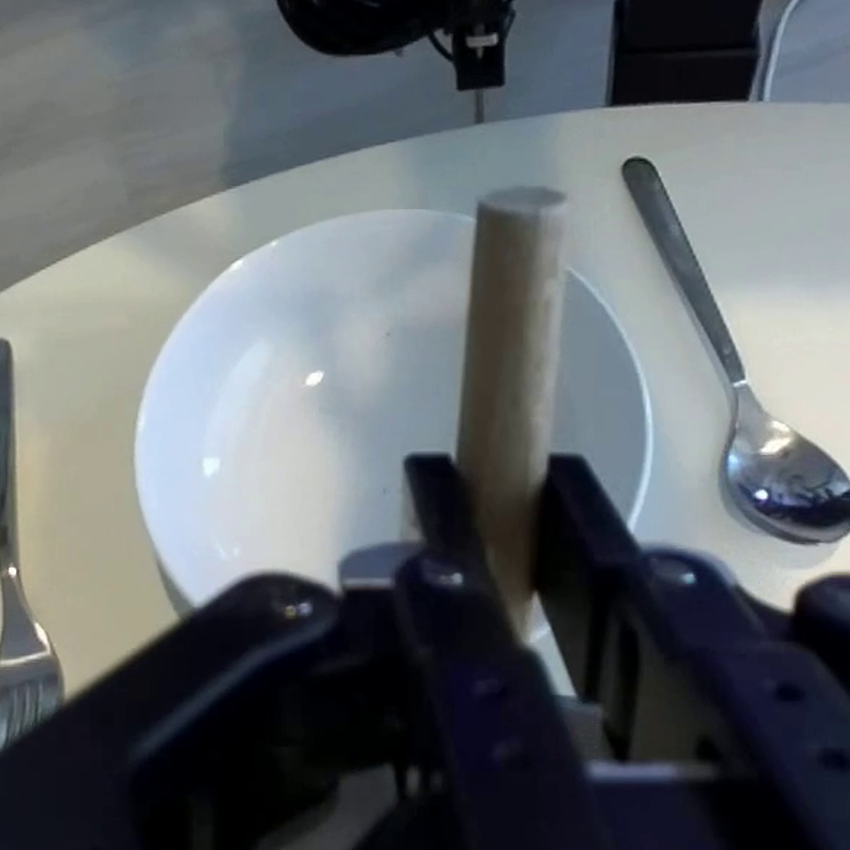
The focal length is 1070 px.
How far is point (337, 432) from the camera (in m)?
0.41
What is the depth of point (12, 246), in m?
1.48
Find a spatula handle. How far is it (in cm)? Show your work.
Location: (514, 337)
Endpoints: (459, 404), (554, 413)
Size in the image = √((554 - 459)² + (413 - 404)²) = 95 px
True size ≈ 1.4 cm
Distance = focal length · true size / size in the image = 1070 · 1.4 / 95 = 15.8 cm
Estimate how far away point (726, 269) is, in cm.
43.2
